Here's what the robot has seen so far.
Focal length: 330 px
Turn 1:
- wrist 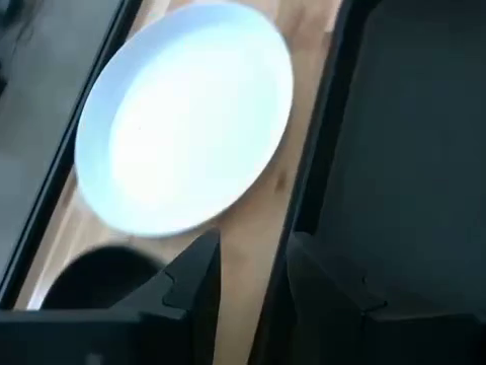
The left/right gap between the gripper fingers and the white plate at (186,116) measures 5.9 centimeters to the left.
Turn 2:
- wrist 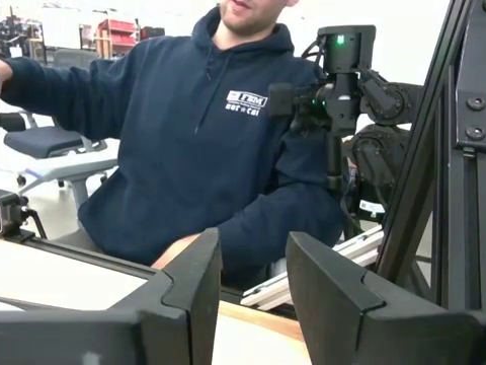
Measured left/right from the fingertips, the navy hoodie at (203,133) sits 4.6 centimeters to the left.
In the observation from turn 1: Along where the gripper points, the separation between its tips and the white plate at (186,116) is 32.2 centimeters.
